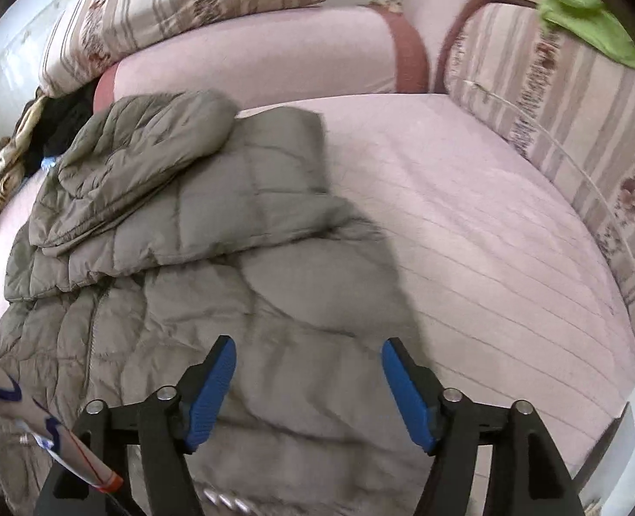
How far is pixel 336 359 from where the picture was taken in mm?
145

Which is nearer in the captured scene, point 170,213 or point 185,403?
point 185,403

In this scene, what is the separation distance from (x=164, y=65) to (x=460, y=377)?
2.272ft

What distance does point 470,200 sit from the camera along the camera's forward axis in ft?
0.945

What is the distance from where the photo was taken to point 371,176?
0.310 meters

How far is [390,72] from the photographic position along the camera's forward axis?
0.473 meters

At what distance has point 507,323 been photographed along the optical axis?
194 millimetres

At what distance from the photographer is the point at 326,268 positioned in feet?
0.604

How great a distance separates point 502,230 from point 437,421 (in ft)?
0.927

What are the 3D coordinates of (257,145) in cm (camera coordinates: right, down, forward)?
(-5.6, -10.8, 23.4)

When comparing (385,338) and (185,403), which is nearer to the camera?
(185,403)

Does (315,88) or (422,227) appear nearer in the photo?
(422,227)

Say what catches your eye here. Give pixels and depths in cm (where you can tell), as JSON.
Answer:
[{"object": "green cloth", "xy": [585, 14]}, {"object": "jacket", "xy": [209, 249], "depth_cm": 19.7}]

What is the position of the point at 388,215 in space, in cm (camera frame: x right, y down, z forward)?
(7.5, -4.5, 27.1)

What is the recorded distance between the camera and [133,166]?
0.617 ft

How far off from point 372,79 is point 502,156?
317 millimetres

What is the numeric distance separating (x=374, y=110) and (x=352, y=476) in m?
0.523

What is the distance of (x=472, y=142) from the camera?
0.379 meters
